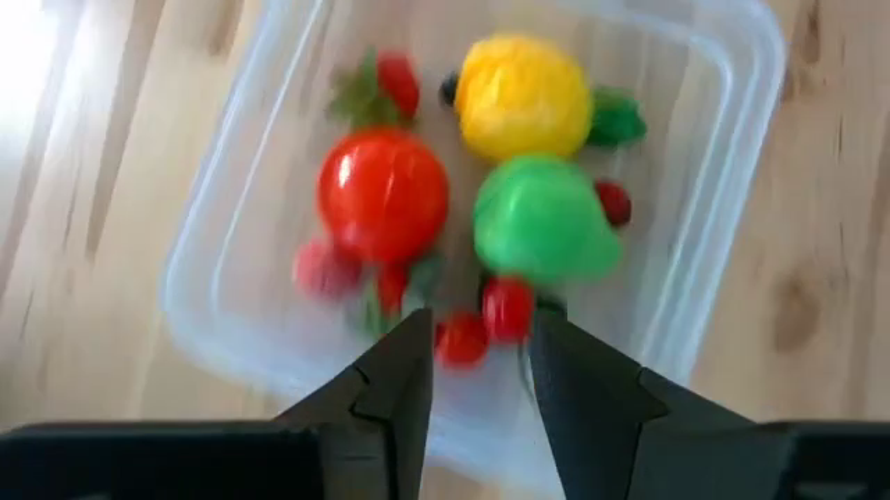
- move needed by the fingertips to reach the tiny red berry at x=462, y=338, gripper frame
I need it in cm.
- Left: 0.5 centimetres; down: 4.0 centimetres; forward: 6.5 centimetres.
- I'm trying to aim at the red ball at x=381, y=181 — tell me the sideways and up/down shift. I need it in cm.
- Left: 3.6 centimetres; up: 2.3 centimetres.
- How far does the hand need to go straight ahead to be even with the small red berry at x=613, y=195, in cm?
- 9.3 centimetres.
- Homework: given the wrist camera view, must the robot's hand move up or down to point directly at the small red berry at x=613, y=195?
- Up.
